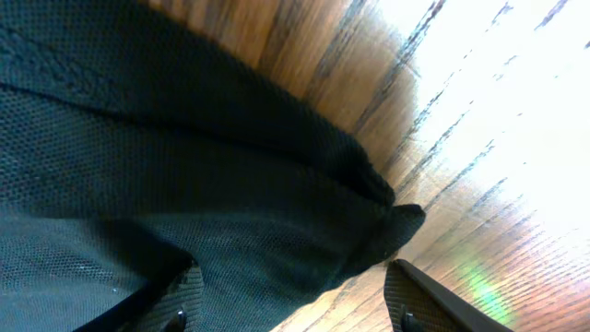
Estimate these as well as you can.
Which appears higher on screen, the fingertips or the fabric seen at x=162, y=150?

the fabric seen at x=162, y=150

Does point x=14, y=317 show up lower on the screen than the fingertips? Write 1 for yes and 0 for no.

1

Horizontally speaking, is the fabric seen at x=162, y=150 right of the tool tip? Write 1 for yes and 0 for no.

0

